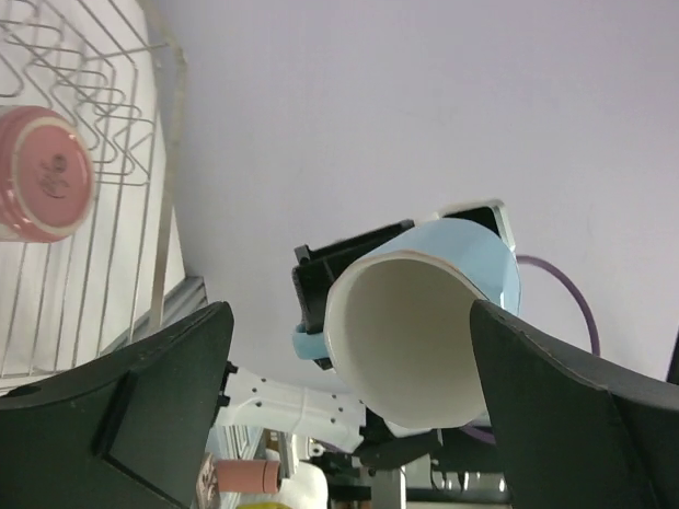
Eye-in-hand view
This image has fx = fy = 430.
farther from camera (point (92, 169) vs point (576, 269)): point (576, 269)
point (504, 239) camera depth: 11.9 in
point (131, 66) camera range: 24.1 in
nearer to lens (point (36, 227) / point (198, 62)): point (36, 227)
range to point (557, 191): 29.1 in
